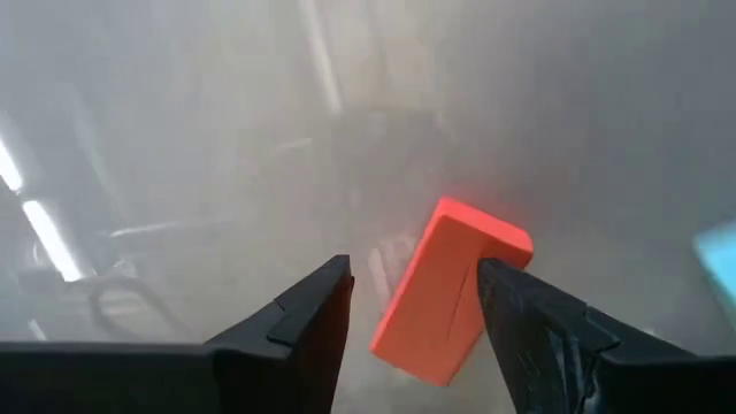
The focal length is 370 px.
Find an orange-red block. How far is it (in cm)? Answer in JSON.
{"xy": [430, 327], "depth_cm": 10.6}
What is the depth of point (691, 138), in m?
0.10
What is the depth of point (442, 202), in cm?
10.8
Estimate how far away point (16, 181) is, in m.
0.17
